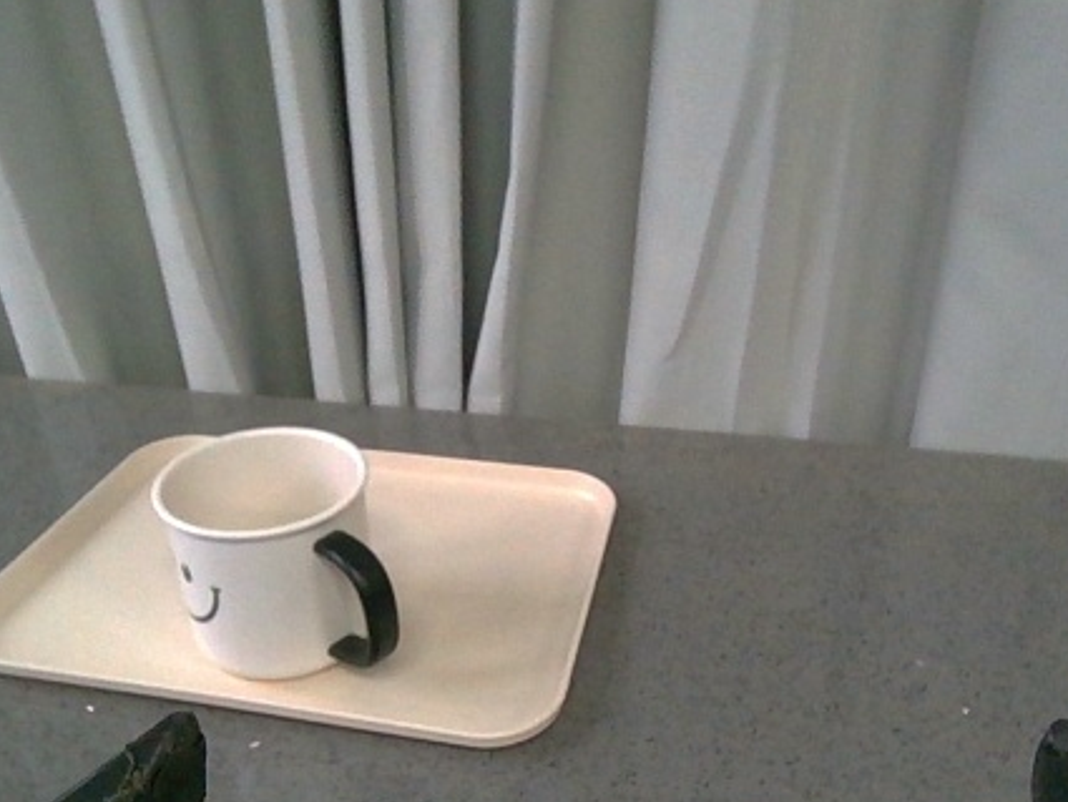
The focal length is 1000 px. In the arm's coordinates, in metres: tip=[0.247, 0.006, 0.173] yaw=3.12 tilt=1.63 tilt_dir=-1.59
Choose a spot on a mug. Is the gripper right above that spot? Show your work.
Mug: at (262, 509)
Going straight down, the gripper lands: below the image
Error right in the image ≈ -0.149 m
Error up in the image ≈ 0.362 m
Image right, in the arm's axes = (cos(yaw), sin(yaw)) = (cos(3.12), sin(3.12)) = (-1.000, 0.022)
Image up, in the arm's axes = (-sin(yaw), cos(yaw)) = (-0.022, -1.000)
Move = error right · image right + error up · image up = -0.149 · (-1.000, 0.022) + 0.362 · (-0.022, -1.000) = (0.141, -0.365) m
New position = tip + move = (0.247, 0.006) + (0.141, -0.365) = (0.388, -0.359) m
Distance to move = √(0.141² + (-0.365)²) = 0.391 m
Lined up (within 0.02 m)? 0.391 ≥ 0.02, so no
